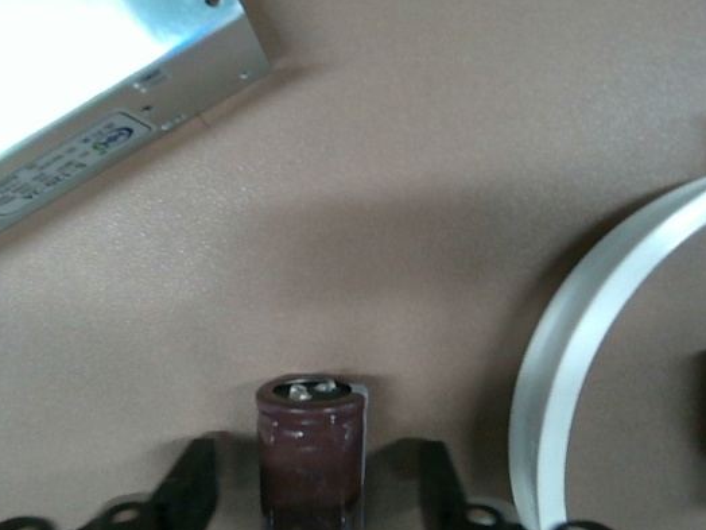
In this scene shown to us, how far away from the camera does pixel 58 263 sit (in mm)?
152

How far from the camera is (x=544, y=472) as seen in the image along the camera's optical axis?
0.131 meters

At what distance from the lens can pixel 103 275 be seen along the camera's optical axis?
0.152 m

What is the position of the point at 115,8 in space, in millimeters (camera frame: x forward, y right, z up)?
(111, -50, 54)

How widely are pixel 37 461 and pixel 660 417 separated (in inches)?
7.48

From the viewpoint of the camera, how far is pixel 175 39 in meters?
0.111

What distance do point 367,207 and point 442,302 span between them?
36mm

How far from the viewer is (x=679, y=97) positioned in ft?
0.496

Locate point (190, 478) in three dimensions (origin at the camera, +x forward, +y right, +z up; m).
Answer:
(0.136, -0.043, -0.057)

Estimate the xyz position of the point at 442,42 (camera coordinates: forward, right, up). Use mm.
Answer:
(150, 25, 63)

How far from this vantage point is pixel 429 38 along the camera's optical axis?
0.491 ft

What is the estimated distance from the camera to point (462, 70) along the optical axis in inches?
5.91

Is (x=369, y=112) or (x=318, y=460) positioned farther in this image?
(x=369, y=112)

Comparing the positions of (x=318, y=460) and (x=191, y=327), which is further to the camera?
(x=191, y=327)

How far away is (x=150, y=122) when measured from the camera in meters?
0.136

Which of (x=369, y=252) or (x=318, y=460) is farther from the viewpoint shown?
(x=369, y=252)

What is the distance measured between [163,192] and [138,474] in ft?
0.280

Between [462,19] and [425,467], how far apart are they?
4.99 inches

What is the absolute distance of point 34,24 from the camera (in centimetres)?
11.1

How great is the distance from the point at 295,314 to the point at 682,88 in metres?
0.129

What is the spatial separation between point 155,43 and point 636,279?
0.406ft
